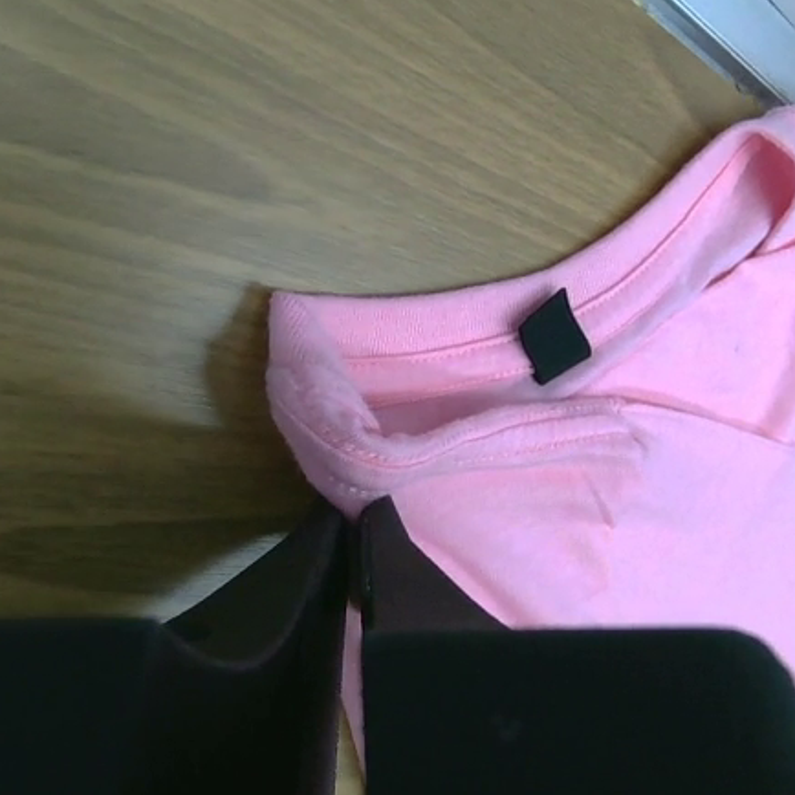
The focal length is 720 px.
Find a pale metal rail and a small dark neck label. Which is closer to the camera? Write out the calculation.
Pale metal rail: pixel (746, 11), depth ≈ 18.5 cm
Small dark neck label: pixel (554, 336), depth ≈ 16.4 cm
Compare the depths: 16.4 < 18.5
Closer to the camera: small dark neck label
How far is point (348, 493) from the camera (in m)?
0.14
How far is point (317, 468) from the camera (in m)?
0.14
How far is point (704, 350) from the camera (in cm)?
20.0
